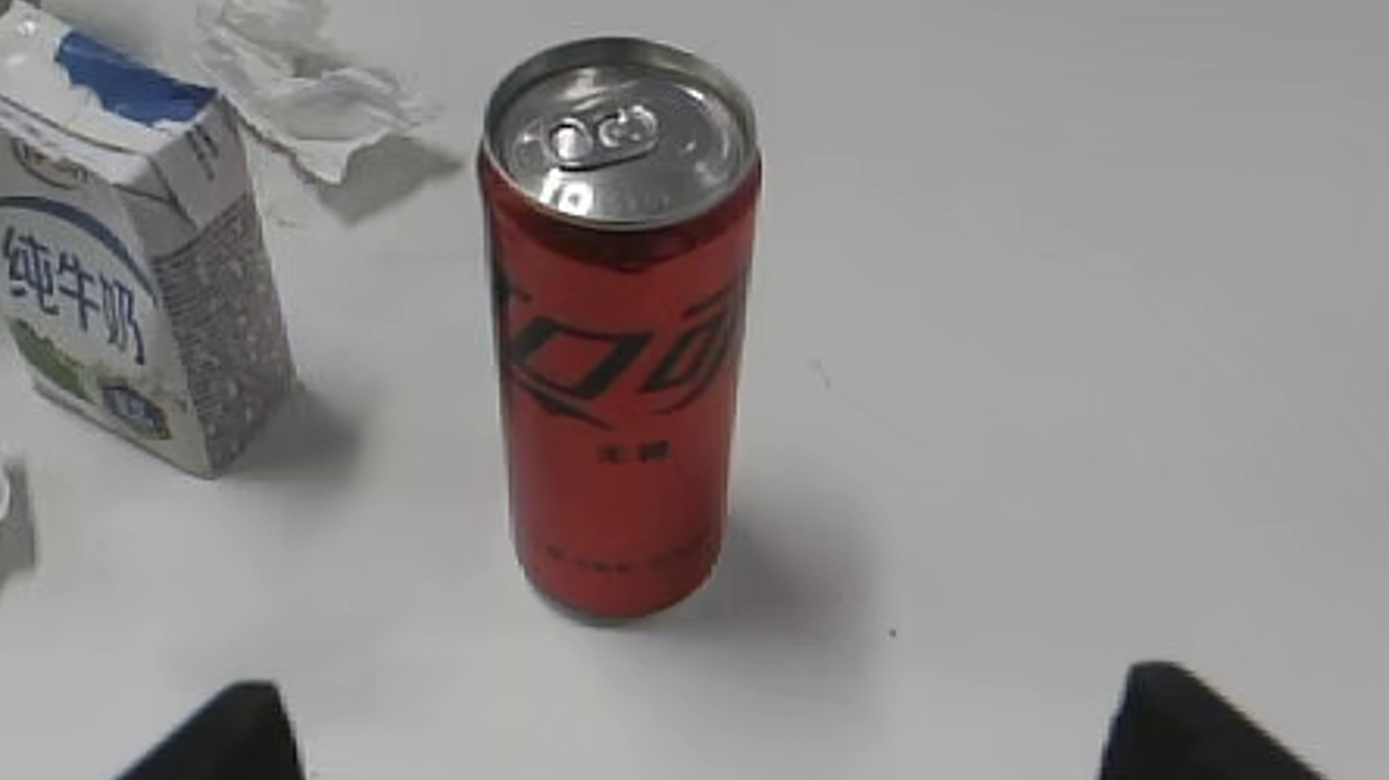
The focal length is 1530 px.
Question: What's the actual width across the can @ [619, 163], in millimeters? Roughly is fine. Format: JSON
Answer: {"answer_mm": 51}

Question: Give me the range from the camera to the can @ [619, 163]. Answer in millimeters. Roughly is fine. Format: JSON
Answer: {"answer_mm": 291}

